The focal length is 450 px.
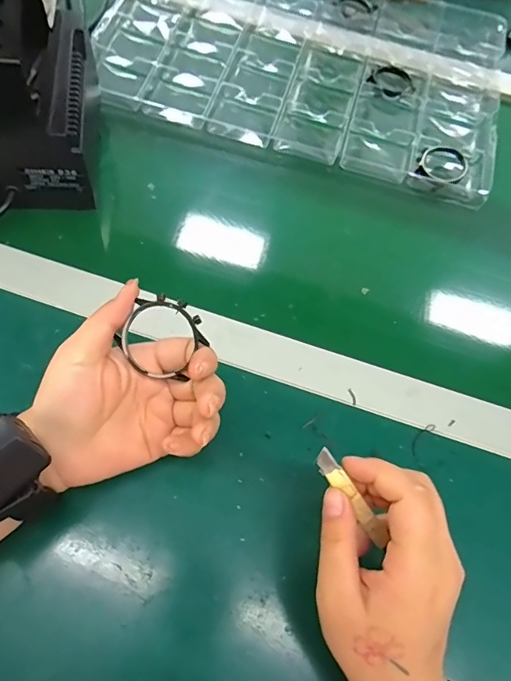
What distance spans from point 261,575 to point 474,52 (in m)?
0.639

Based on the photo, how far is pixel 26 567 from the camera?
0.255 meters

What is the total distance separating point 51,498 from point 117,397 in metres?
0.082

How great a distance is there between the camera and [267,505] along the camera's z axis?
0.301 metres

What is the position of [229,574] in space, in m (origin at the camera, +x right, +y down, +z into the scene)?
(-0.017, 0.156, 0.278)

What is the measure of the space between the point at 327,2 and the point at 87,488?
62.6 centimetres

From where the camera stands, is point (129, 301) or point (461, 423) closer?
point (129, 301)

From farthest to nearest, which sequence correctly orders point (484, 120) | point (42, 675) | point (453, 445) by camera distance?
point (484, 120), point (453, 445), point (42, 675)

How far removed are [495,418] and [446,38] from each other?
480mm

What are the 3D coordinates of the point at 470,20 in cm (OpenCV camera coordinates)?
(26.0, -38.8, 62.7)

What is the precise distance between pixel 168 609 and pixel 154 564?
0.095ft

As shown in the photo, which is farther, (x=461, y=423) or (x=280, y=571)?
(x=461, y=423)

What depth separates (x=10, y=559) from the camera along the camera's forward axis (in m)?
0.253

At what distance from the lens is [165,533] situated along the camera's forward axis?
0.931 feet

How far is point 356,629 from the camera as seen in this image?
0.211 meters

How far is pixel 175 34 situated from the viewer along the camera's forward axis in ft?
1.766

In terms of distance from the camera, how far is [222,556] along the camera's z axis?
0.283m

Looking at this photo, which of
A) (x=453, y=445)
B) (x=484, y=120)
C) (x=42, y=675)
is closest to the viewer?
(x=42, y=675)

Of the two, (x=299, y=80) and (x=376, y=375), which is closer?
(x=376, y=375)

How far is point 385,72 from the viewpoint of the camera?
557 mm

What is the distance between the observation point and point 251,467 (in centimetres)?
31.3

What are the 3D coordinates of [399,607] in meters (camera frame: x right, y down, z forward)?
(0.068, 0.128, 0.206)

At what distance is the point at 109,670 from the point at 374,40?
69.1 cm
